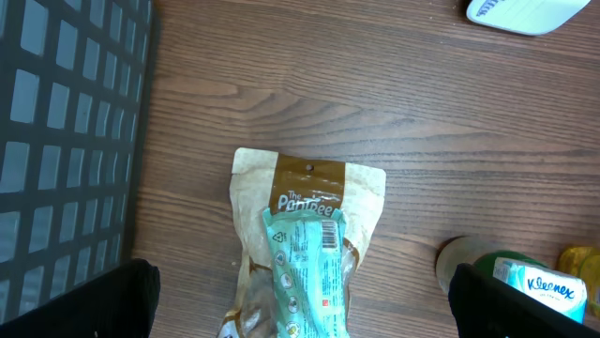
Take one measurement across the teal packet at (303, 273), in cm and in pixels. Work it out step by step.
Actual span ~ 6.0 cm
Edges: (273, 274), (341, 272)
Span in pixels = sqrt((341 - 273)**2 + (274 - 272)**2) = 68 px
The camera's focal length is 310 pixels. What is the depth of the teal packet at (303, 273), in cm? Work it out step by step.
Depth = focal length * actual span / span in pixels = 310 * 6.0 / 68 = 27.4 cm
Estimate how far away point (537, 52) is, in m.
0.312
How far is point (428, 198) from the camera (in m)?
0.313
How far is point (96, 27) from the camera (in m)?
0.199
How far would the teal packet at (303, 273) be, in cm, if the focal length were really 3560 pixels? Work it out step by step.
Depth = focal length * actual span / span in pixels = 3560 * 6.0 / 68 = 314.1 cm
